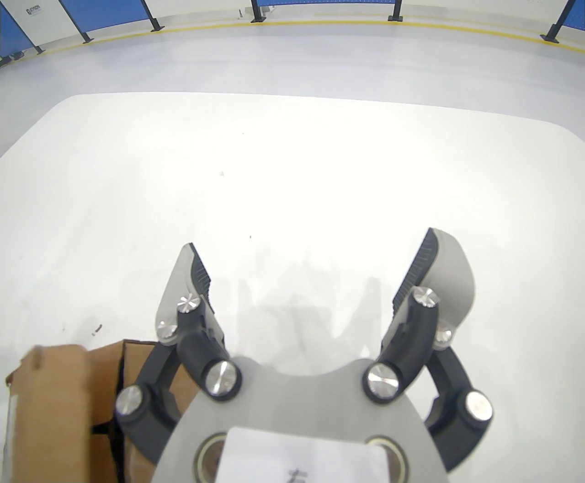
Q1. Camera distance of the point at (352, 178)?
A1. about 26.0 cm

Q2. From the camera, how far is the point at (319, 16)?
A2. about 225.8 cm

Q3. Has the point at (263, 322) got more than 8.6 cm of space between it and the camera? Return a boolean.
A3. true

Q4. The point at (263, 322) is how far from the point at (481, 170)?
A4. about 29.2 cm

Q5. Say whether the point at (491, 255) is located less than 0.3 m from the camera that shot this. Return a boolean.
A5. true

